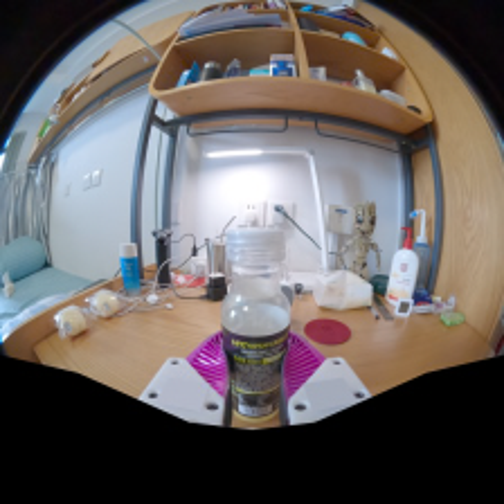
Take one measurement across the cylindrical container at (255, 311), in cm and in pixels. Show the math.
Real size ≈ 3.6 cm
Opposite edges: (223, 324), (289, 324)
Apparent size = 289 - 223 = 66 px
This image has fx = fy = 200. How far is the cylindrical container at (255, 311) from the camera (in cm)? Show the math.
Depth = focal length × real size / apparent size = 200 × 3.6 / 66 = 10.9 cm
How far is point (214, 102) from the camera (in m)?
0.411
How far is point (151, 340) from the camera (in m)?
0.263
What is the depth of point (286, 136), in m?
0.572
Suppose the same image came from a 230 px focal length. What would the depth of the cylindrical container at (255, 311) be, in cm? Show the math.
Depth = focal length × real size / apparent size = 230 × 3.6 / 66 = 12.5 cm
